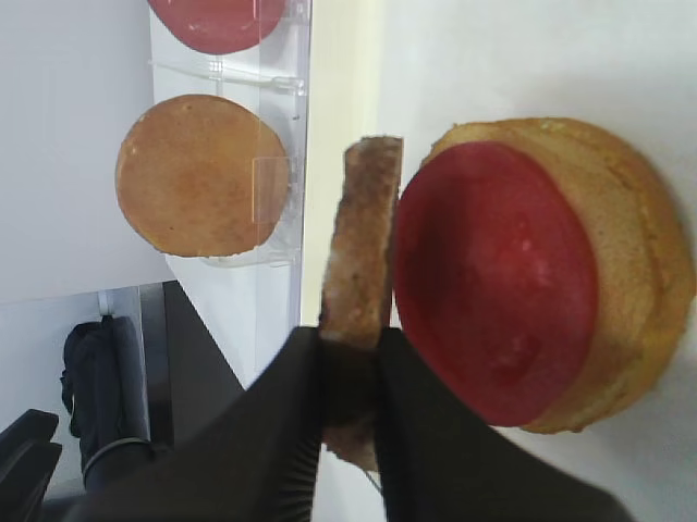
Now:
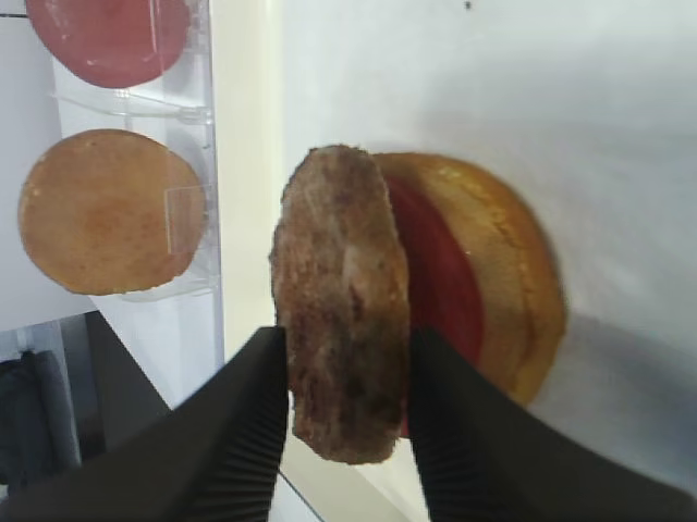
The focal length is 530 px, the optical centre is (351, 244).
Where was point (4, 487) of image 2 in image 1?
[77, 441]
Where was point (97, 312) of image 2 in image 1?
[175, 282]
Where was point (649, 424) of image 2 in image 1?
out of view
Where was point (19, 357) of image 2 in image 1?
[99, 320]
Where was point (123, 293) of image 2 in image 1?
[206, 256]
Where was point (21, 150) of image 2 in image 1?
[117, 123]
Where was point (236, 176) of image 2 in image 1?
[326, 145]
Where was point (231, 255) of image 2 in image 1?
[314, 225]
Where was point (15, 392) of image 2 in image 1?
[94, 352]
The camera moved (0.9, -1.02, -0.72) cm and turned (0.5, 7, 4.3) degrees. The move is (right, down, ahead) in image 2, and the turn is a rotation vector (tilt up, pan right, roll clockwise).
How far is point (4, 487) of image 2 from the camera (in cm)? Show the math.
Same point in image 1: (77, 441)
Lens distortion: small
With the camera's turn undone = (77, 441) rotated by (-0.5, -7, -4.3) degrees = (5, 485)
Disparity in y = 485 - 487 = -2 px, too small to triangulate
Depth ≈ 116.8 cm
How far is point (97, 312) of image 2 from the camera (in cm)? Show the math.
Same point in image 1: (175, 282)
Lens distortion: small
With the camera's turn undone = (175, 282) rotated by (-0.5, -7, -4.3) degrees = (103, 305)
Disparity in y = 305 - 312 = -7 px, too small to triangulate
Depth ≈ 79.4 cm
